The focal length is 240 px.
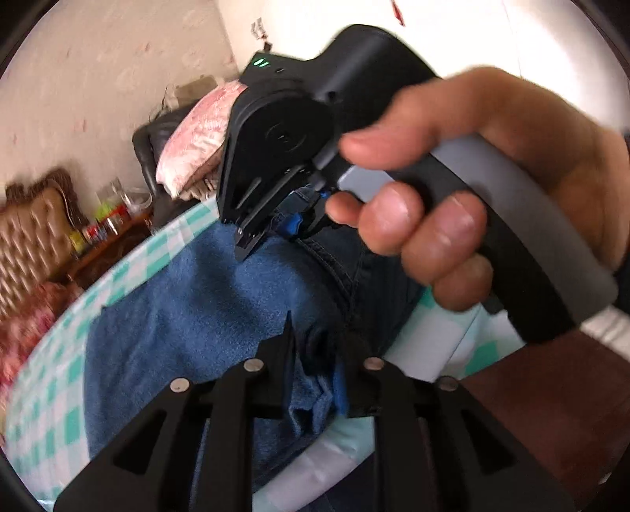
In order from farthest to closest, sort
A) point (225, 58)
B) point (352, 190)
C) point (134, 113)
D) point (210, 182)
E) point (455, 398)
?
point (225, 58) → point (134, 113) → point (210, 182) → point (352, 190) → point (455, 398)

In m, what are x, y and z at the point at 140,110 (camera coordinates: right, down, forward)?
(-1.038, -0.883, 0.957)

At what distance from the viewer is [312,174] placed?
0.104 metres

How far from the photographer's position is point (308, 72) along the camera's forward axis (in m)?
0.068

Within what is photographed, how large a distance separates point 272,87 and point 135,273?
0.451 m

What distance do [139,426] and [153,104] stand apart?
5.382 feet

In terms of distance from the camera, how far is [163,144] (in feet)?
3.001

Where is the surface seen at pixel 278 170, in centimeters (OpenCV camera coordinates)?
(-1.6, -3.9, 10.0)

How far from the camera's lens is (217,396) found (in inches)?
2.38

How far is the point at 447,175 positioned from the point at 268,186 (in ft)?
0.264

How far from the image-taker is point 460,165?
0.202 feet

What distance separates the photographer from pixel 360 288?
158mm

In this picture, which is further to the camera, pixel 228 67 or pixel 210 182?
pixel 228 67

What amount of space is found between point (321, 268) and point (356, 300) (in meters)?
0.034

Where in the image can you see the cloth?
(47,386)

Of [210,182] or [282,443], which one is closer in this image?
[282,443]

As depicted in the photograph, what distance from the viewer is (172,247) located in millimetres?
392

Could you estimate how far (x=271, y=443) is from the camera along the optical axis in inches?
4.06

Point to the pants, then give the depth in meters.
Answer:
[196, 315], 0.169 meters
